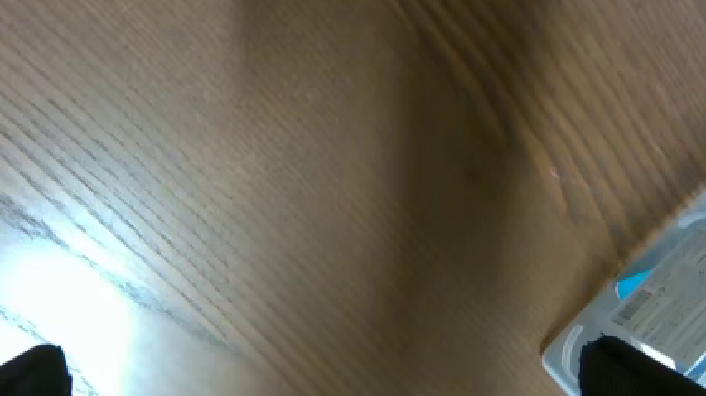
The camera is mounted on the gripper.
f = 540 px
The spot at (226, 257) sits 27.1 centimeters from the camera.
Taking depth into account, the spot at (25, 262) and the spot at (25, 43) are 9.9 centimeters apart.
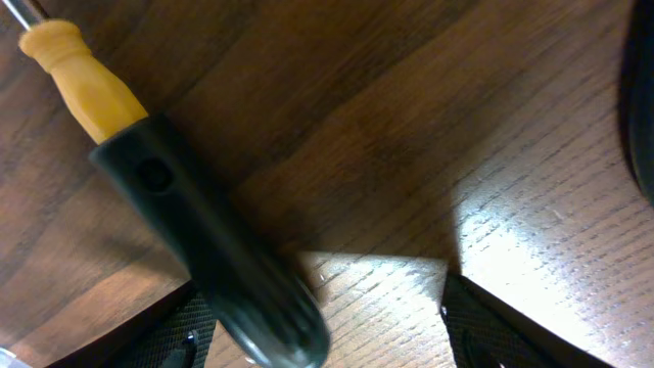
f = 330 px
The spot at (517, 181) sits 8.0 centimeters from the camera.
Taking depth into account, the spot at (144, 79) and the spot at (449, 54) are 6.8 centimeters apart.
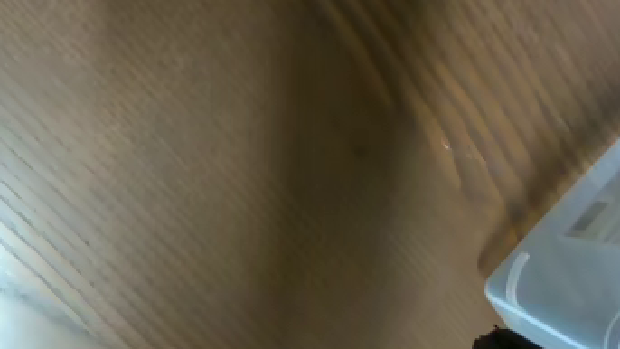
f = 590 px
The spot at (591, 100) sits 36.0 centimeters from the camera.
Taking depth into account, the spot at (156, 348) and the spot at (89, 297) are 4.4 centimeters apart.
